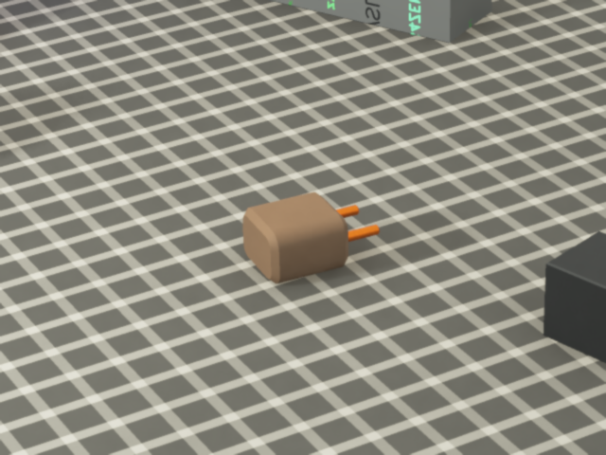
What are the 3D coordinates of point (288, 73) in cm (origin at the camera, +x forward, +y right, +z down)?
(107.2, -0.7, -7.5)

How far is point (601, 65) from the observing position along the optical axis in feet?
3.514

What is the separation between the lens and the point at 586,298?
83.3cm

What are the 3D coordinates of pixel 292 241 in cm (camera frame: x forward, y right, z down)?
(88.6, -0.4, 0.6)

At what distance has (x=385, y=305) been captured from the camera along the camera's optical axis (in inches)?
34.66

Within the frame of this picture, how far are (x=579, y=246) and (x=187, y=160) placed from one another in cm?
21.7

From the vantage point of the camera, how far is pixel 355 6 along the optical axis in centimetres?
111.9

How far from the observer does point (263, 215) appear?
2.942 feet

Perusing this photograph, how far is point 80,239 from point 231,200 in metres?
0.071

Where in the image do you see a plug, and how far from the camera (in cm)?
(299, 236), 88.7 cm

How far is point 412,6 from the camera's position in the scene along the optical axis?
1100mm

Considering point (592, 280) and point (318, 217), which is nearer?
point (592, 280)

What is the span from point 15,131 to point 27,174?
1.77 inches

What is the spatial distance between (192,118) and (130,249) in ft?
0.406

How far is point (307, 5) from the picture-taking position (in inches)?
44.73

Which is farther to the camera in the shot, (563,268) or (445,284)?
(445,284)

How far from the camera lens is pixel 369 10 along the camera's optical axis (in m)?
1.115

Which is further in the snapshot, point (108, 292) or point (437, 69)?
point (437, 69)
